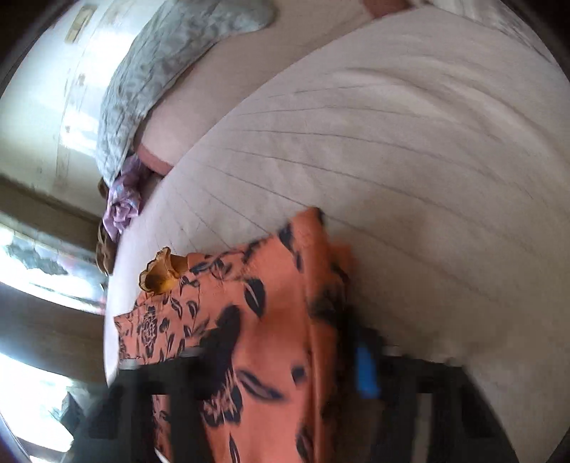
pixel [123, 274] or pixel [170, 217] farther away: pixel [123, 274]
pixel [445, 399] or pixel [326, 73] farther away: pixel [326, 73]
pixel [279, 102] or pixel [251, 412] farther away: pixel [279, 102]
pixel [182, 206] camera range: 33.9 centimeters
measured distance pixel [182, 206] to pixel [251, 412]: 33.2 centimeters
